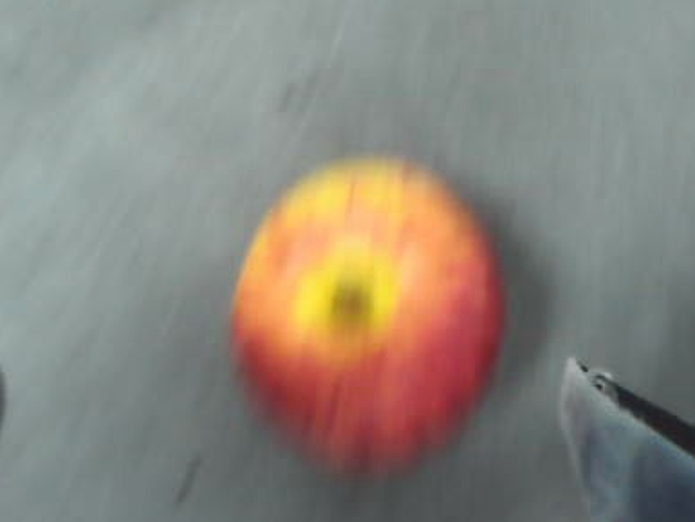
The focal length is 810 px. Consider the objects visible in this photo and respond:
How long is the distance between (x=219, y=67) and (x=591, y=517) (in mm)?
180

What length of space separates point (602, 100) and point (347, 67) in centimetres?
8.2

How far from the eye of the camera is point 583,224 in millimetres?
254

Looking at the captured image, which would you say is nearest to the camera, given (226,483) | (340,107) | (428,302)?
(428,302)

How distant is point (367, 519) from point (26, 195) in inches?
5.93

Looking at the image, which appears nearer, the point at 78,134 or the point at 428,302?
the point at 428,302

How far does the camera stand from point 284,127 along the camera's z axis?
0.870 ft

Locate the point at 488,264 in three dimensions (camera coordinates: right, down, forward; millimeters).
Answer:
(34, 1, 197)

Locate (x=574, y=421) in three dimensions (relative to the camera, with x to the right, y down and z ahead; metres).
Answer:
(0.037, 0.026, 0.136)

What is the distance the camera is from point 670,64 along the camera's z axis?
0.861ft

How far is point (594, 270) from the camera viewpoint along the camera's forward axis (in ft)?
0.823

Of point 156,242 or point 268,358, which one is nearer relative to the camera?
point 268,358

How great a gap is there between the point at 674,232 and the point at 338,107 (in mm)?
110

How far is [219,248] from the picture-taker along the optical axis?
0.259 metres

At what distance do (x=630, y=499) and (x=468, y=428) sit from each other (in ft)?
0.414

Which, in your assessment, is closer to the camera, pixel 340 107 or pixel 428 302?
pixel 428 302

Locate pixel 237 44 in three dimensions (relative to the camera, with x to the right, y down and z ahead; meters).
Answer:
(-0.037, -0.074, 0.272)

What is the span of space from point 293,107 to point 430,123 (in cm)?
4.5

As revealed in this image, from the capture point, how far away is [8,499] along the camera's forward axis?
247 mm

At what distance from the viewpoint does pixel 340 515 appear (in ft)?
0.789

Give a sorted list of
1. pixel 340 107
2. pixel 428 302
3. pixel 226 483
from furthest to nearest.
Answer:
1. pixel 340 107
2. pixel 226 483
3. pixel 428 302

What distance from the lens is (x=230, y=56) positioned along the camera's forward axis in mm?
271

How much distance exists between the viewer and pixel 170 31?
0.275 m
